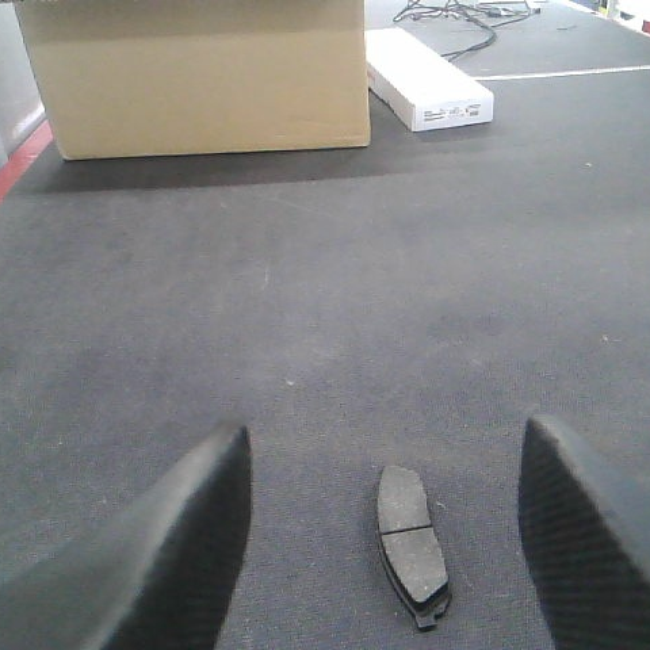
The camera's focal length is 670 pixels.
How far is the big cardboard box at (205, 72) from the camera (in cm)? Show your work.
Actual size ≈ 44.2 cm
Opposite edges: (37, 80), (364, 66)
Size in the image = √((364 - 37)² + (80 - 66)²) = 327 px
Depth = focal length · actual size / size in the image = 670 · 44.2 / 327 = 90.6 cm
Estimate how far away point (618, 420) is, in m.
0.50
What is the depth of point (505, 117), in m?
1.11
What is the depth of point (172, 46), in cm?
90.4
